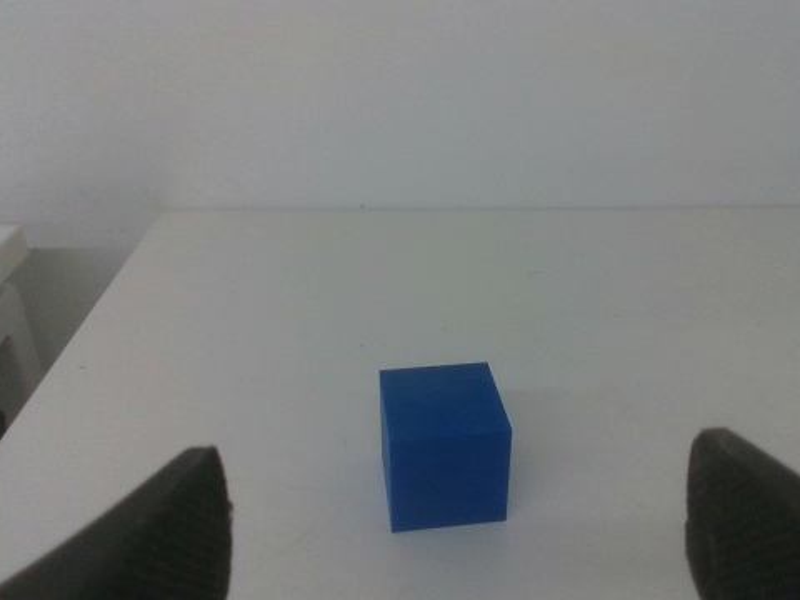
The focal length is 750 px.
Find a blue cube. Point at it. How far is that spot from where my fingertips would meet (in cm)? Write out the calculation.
Where the fingertips would meet: pixel (464, 497), depth ≈ 11.9 cm
Blue cube: pixel (445, 425), depth ≈ 31.1 cm
Forward = object depth − fingertip depth = 31.1 − 11.9 = 19.2 cm
Right of the fingertips ≈ -0.1 cm
Down from the fingertips ≈ 2.1 cm
Straight-line distance = √(forward² + right² + down²) = √(19.2² + (-0.1)² + 2.1²) = 19.3 cm
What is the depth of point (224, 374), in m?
0.438
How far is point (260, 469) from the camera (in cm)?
36.7
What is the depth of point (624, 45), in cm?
57.8
